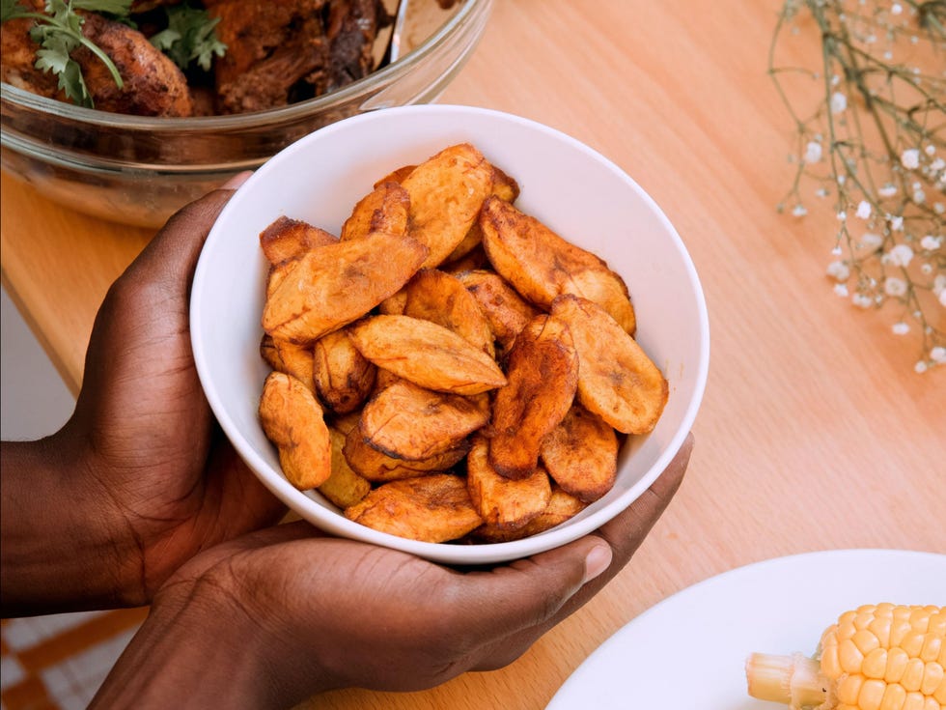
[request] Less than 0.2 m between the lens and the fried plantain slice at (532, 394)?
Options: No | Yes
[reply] No
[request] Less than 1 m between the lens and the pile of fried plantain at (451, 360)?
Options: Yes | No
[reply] Yes
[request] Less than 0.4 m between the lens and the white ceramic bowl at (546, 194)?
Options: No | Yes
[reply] No
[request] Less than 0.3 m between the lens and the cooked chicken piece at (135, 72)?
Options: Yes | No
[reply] No
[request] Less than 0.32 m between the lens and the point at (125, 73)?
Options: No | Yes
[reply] No
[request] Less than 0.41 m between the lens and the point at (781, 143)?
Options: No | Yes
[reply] No
